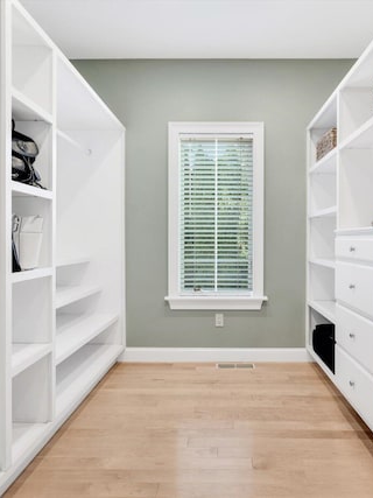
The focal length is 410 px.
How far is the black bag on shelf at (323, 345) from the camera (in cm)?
304.6
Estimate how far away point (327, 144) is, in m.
3.10
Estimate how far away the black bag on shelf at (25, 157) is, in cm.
200.0
